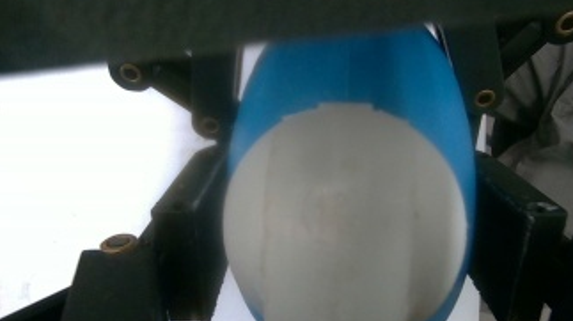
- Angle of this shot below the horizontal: 82 deg
